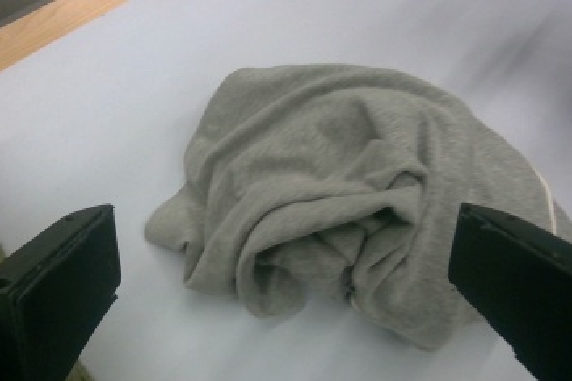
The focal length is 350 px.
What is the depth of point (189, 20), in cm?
37.9
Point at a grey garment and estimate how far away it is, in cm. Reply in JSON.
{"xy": [340, 157], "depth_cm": 17.9}
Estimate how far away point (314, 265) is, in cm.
16.1
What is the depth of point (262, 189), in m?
0.18
